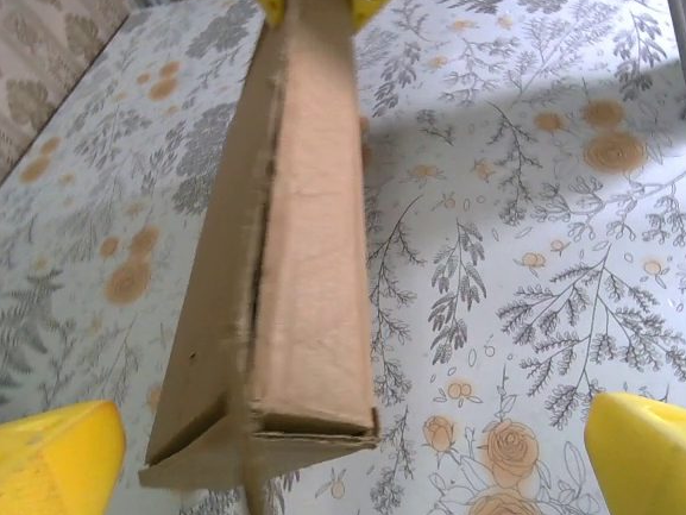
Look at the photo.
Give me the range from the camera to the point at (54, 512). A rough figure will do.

8 cm

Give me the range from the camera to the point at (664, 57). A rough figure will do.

36 cm

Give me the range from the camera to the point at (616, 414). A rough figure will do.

8 cm

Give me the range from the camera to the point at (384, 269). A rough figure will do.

33 cm

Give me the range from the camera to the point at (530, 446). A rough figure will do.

25 cm

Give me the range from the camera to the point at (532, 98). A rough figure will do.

38 cm

